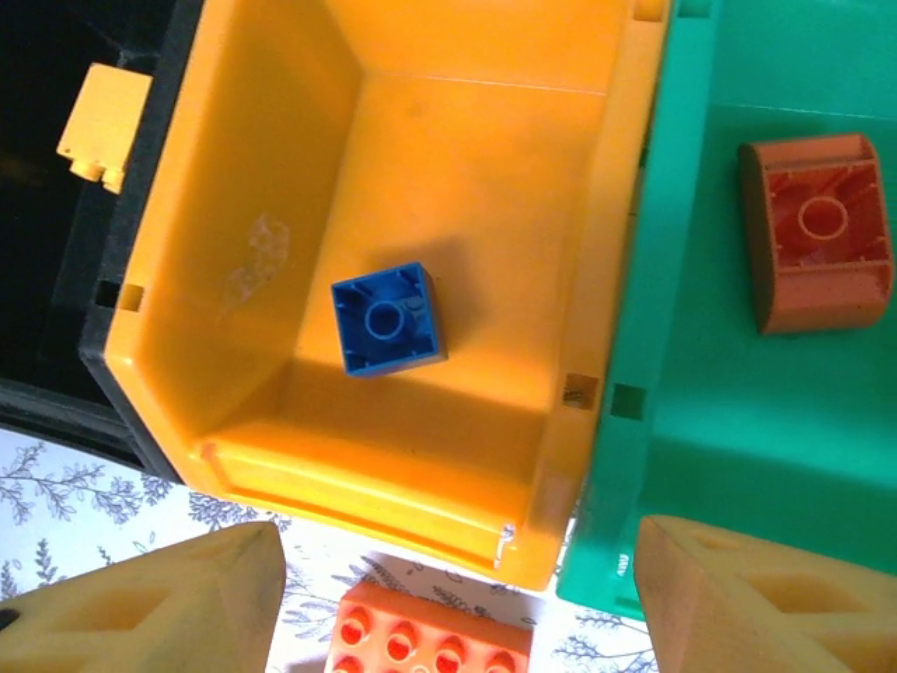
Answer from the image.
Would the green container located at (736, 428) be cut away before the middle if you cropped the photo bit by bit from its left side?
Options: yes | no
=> no
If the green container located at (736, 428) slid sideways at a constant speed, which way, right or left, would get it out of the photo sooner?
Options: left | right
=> right
